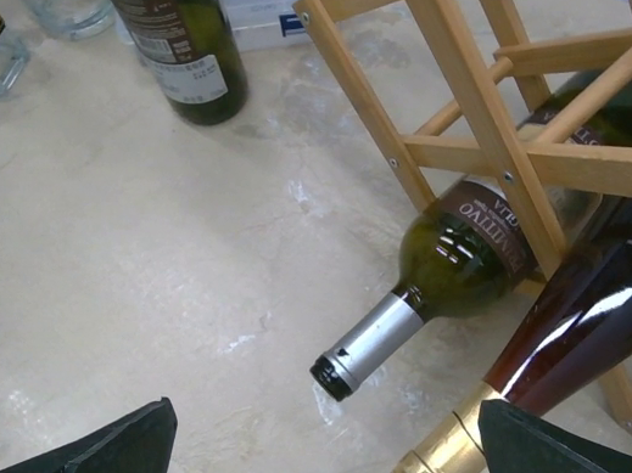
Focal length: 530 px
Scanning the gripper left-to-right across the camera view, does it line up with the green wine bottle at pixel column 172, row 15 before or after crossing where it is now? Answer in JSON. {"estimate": "before"}
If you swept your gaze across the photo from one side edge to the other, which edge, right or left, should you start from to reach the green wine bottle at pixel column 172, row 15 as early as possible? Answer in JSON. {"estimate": "left"}
